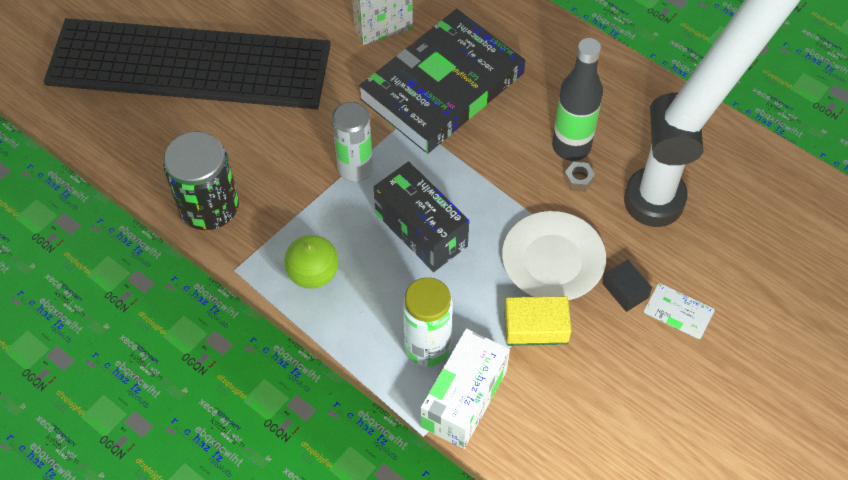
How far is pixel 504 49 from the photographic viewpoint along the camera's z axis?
1.854 m

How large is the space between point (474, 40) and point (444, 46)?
4.9 cm

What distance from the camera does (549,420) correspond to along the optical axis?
62.26 inches

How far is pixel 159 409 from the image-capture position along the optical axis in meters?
2.405

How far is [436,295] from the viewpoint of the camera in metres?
1.506

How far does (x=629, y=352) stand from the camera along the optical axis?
1.631 meters

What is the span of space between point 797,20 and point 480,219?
1529 mm

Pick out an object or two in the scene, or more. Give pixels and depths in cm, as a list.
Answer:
- can (352, 141): 167.8 cm
- jar (427, 321): 150.0 cm

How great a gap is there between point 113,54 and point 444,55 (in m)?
0.524

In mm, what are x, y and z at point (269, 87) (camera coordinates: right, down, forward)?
(-240, -237, 1842)

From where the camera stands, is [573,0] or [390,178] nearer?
[390,178]

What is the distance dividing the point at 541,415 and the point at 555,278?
207mm

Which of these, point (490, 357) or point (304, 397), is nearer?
point (490, 357)

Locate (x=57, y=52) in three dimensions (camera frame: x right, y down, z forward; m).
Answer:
(-0.581, -0.297, 1.882)

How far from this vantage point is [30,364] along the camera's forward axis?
245.6 cm

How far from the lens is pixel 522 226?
171.5 cm

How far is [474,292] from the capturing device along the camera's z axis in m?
1.677

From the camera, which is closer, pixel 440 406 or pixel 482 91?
pixel 440 406
